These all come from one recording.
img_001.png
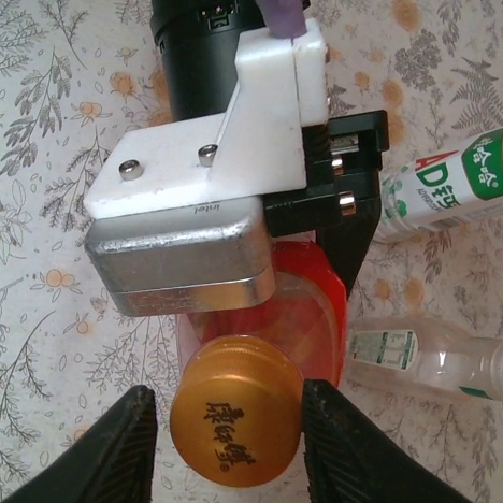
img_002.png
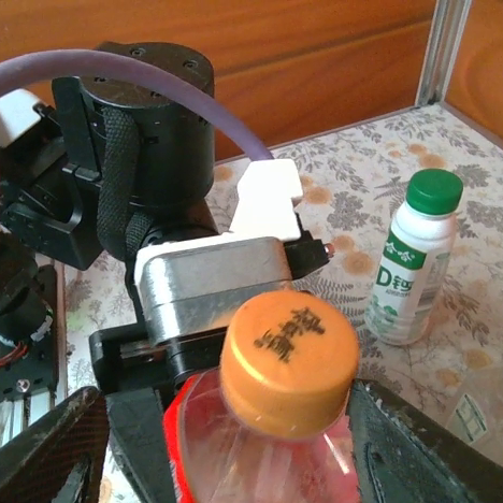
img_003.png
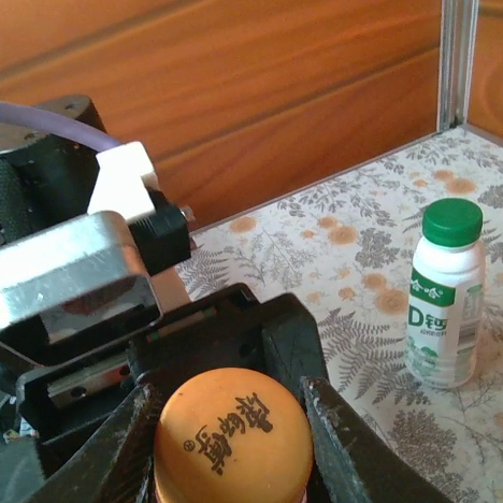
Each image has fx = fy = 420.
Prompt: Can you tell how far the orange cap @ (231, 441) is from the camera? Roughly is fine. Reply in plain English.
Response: Roughly 8 centimeters.

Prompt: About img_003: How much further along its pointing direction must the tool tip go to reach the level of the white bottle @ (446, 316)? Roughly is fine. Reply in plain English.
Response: It's 22 centimeters.

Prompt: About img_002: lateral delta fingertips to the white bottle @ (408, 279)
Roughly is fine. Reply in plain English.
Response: Close to 17 centimeters right.

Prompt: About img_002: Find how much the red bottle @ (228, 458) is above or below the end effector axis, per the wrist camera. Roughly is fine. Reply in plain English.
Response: Target offset 3 centimeters down.

